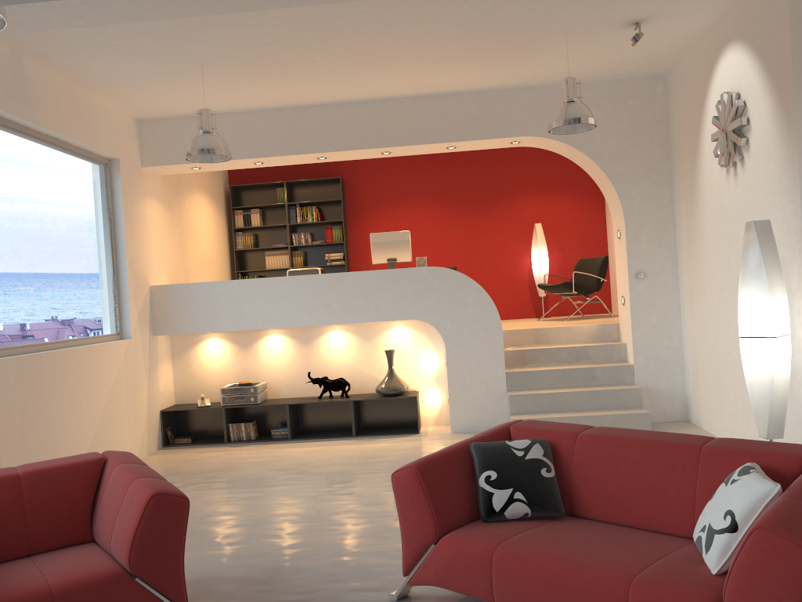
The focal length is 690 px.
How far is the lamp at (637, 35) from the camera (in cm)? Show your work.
Endpoints: (640, 22), (634, 46)
Actual size ≈ 19.7 cm
Size in pixels = √((640 - 634)² + (46 - 22)²) = 25 px
Depth = focal length × actual size / size in pixels = 690 × 19.7 / 25 = 543.7 cm
